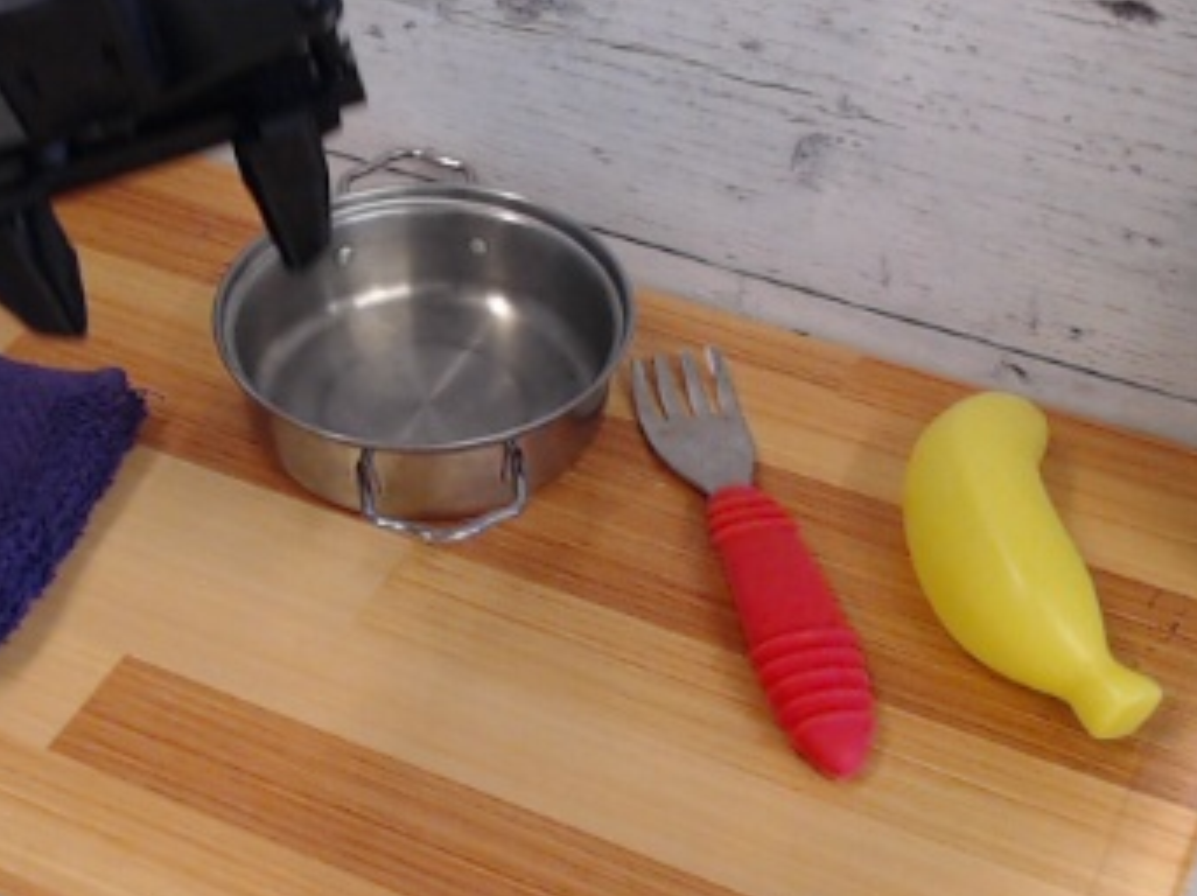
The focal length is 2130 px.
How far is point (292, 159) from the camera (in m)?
0.431
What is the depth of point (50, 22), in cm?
38.9
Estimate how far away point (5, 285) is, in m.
0.447
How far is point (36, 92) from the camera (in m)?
0.404
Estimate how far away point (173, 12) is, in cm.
42.0
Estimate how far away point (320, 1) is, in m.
0.415
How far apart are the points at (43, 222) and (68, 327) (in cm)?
2.3
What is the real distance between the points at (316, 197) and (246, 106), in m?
0.025
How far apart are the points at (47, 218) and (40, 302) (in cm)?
2.3
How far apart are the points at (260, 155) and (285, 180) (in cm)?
1.0
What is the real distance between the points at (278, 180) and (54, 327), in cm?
6.5
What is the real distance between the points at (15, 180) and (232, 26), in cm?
5.6
